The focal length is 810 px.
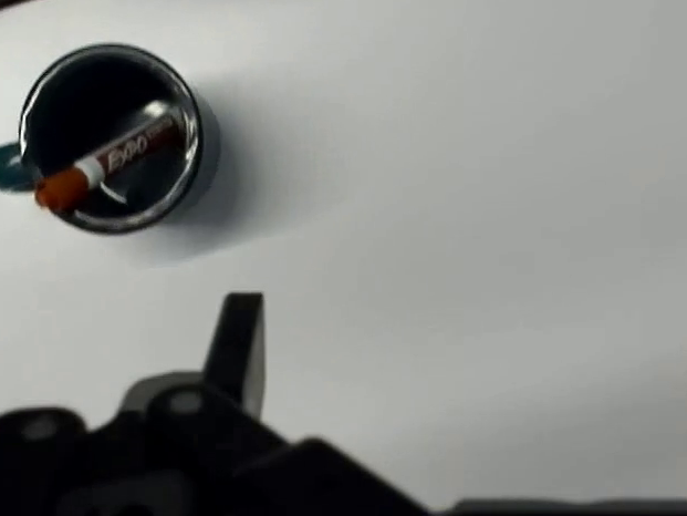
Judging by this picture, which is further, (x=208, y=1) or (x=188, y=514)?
(x=208, y=1)

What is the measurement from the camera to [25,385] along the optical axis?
54.5cm

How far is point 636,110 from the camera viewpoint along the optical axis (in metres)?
0.532

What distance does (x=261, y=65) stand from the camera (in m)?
0.530

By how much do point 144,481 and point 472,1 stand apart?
1.550 ft

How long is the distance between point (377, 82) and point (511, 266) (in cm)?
15.0

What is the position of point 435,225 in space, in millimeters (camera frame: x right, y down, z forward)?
(61, -22, 538)

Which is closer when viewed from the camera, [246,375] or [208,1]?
[246,375]

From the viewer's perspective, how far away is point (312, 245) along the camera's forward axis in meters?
0.539

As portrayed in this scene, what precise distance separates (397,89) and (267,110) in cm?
8.7

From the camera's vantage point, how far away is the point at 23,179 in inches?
18.08

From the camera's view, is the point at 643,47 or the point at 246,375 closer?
the point at 246,375

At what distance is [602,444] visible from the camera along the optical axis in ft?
1.798

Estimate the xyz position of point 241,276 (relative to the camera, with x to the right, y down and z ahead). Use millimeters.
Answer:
(-68, 12, 540)

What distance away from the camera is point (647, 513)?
0.098 metres

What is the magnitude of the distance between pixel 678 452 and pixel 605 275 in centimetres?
12.8

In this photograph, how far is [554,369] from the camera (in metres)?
0.545

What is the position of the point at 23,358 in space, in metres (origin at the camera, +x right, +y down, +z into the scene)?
(-0.215, 0.067, 0.544)

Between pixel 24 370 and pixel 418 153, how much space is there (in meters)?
0.301

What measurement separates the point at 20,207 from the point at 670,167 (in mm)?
431

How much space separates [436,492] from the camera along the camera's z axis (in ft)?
1.807
